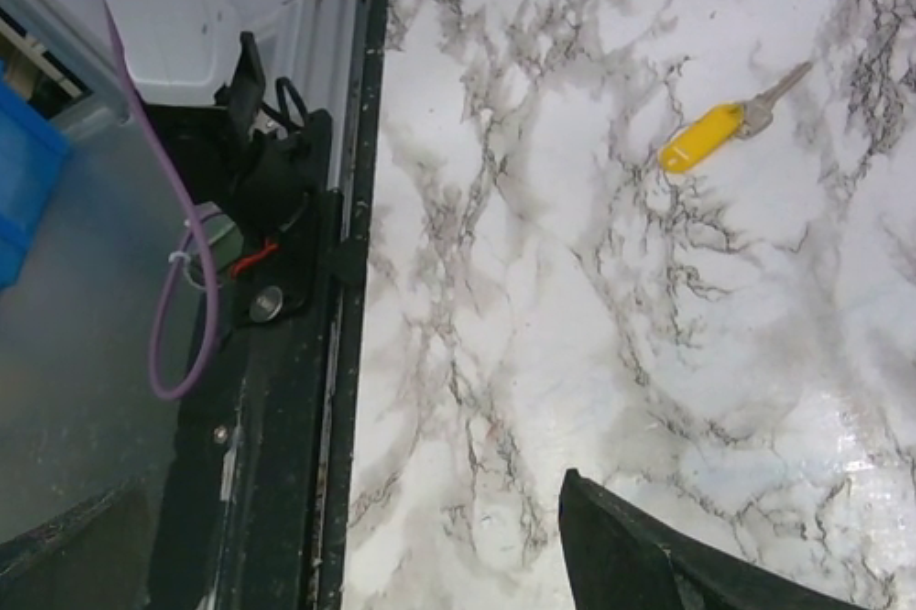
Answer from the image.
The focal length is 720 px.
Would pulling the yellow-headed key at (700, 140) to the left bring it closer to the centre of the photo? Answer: yes
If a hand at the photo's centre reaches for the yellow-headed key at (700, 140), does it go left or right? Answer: right
